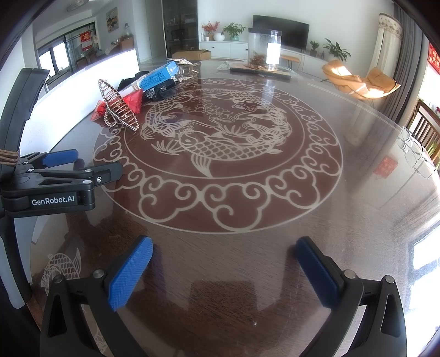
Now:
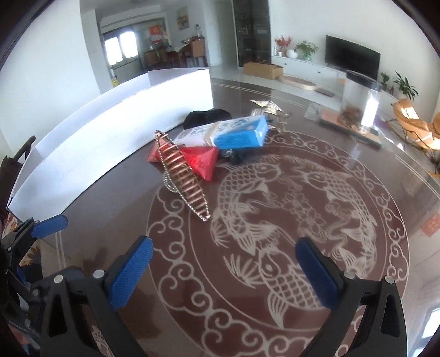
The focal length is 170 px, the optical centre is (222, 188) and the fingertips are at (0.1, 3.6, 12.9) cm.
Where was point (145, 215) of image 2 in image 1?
[92, 146]
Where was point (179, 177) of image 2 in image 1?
[115, 106]
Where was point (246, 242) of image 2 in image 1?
[167, 132]
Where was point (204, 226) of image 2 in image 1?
[135, 134]
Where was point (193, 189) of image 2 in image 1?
[125, 111]
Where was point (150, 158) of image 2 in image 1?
[94, 116]
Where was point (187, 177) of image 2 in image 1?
[120, 104]
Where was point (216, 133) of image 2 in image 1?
[140, 79]
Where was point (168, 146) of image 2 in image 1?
[106, 87]
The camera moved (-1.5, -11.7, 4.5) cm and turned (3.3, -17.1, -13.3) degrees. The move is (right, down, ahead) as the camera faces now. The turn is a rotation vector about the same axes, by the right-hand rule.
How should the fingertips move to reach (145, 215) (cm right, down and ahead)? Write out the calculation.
In image 1: (92, 146)
Lens distortion: too large to triangulate
Estimated depth ≈ 19.1 cm
Right of the camera ≈ -9.4 cm
Down from the camera ≈ 3.3 cm
Offset = (right, down, depth) − fingertips = (-9.4, 3.3, 19.1) − (0.1, 3.6, 12.9) = (-9.5, -0.3, 6.2) cm
Between the fingers? no
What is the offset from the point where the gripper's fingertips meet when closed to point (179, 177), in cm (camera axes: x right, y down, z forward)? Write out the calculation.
In image 1: (115, 106)
Lens distortion: too large to triangulate
Estimated depth ≈ 17.3 cm
Right of the camera = (x − centre x) × depth / focal length = (179 − 222) × 17.3 / 170 = -4.4 cm
Down from the camera = (y − centre y) × depth / focal length = (177 − 188) × 17.3 / 170 = -1.1 cm
Offset = (right, down, depth) − fingertips = (-4.4, -1.1, 17.3) − (0.1, 3.6, 12.9) = (-4.5, -4.7, 4.4) cm
Between the fingers? no
